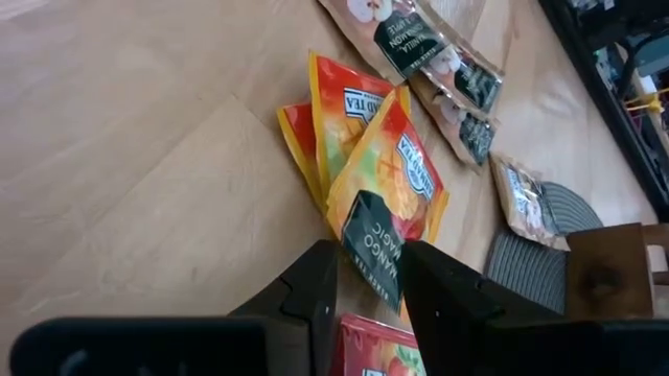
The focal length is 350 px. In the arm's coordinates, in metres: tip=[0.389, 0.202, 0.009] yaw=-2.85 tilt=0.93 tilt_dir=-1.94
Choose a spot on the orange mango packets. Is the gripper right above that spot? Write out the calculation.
Orange mango packets: pixel (382, 183)
Where the gripper would land: (368, 249)
Offset right in the picture ≈ 0.006 m
Offset up in the picture ≈ 0.023 m
Picture right, in the arm's axes = (cos(yaw), sin(yaw)) = (cos(-2.85), sin(-2.85)) = (-0.958, -0.287)
Picture up, in the arm's axes = (-sin(yaw), cos(yaw)) = (0.287, -0.958)
Move = offset right · picture right + offset up · picture up = 0.006 · (-0.958, -0.287) + 0.023 · (0.287, -0.958) = (0.001, -0.024) m
Target = tip + move = (0.389, 0.202) + (0.001, -0.024) = (0.390, 0.178) m
Distance to move = √(0.001² + (-0.024)²) = 0.024 m
Lined up (within 0.02 m)? 0.024 ≥ 0.02, so no
